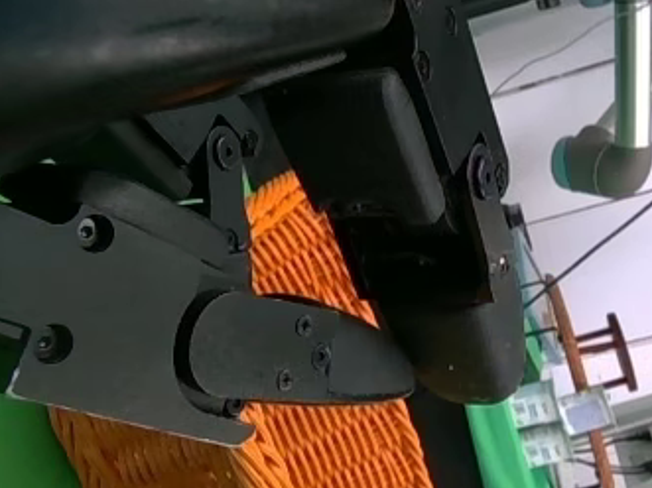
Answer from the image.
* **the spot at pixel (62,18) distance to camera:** 2.7 in
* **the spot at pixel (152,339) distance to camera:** 4.6 in
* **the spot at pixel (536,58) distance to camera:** 79.8 in
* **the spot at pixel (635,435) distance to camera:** 61.3 in
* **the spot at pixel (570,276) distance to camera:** 87.3 in
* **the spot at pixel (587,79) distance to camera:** 79.3 in
